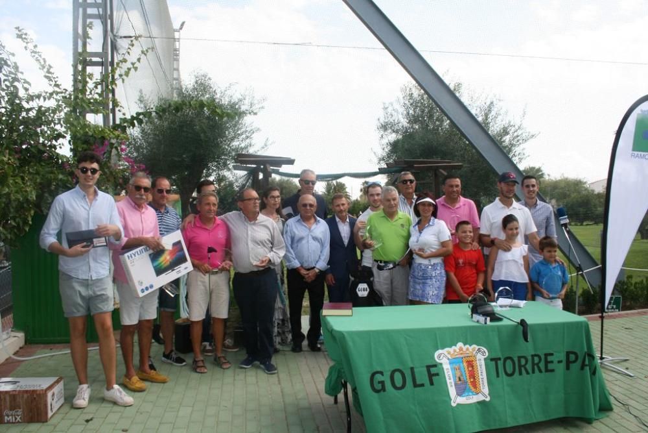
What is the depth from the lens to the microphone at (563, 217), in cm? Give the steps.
Opposite edges: (559, 207), (567, 230)
Real span across the view ≈ 26.1 cm
Span in pixels = √((567 - 559)² + (230 - 207)²) = 24 px
Focal length ≈ 490 px
Depth = focal length · real span / span in pixels = 490 · 26.1 / 24 = 532.9 cm
